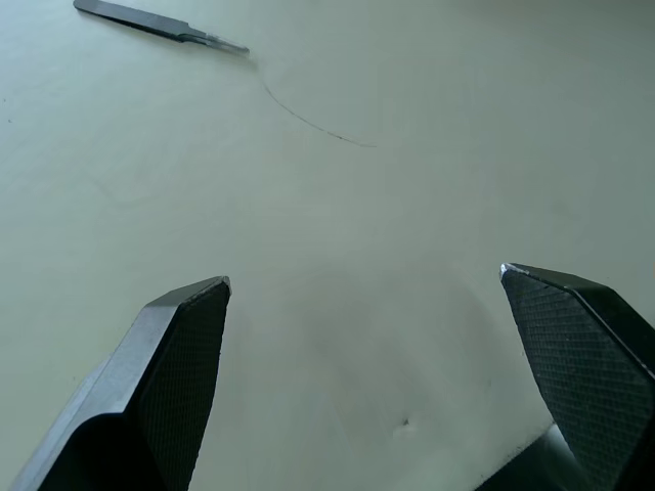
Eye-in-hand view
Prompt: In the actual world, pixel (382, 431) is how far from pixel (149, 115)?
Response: About 15.2 cm.

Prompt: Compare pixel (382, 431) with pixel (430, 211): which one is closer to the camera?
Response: Pixel (382, 431).

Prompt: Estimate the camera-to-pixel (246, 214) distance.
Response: About 14.4 cm.

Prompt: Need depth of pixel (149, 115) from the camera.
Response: About 17.0 cm.

